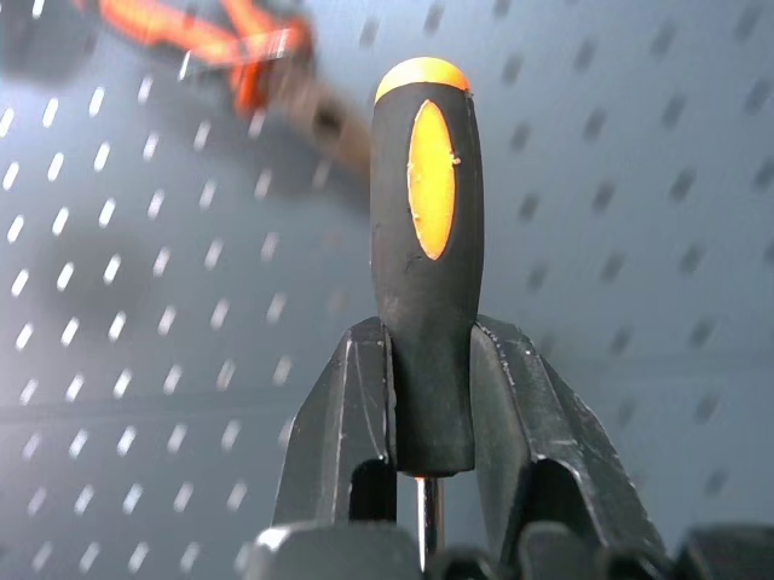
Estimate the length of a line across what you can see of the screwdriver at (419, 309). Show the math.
Physical size ≈ 1.9 cm
Edge pixels: (377, 309), (477, 309)
Size in pixels = 477 − 377 = 100 px
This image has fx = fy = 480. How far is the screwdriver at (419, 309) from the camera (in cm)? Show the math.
Depth = focal length × physical size ÷ size in pixels = 480 × 1.9 ÷ 100 = 9.1 cm
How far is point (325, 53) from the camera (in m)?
0.177
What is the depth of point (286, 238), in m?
0.182
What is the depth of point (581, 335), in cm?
17.2
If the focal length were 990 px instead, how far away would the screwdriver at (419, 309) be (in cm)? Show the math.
Depth = focal length × physical size ÷ size in pixels = 990 × 1.9 ÷ 100 = 18.8 cm
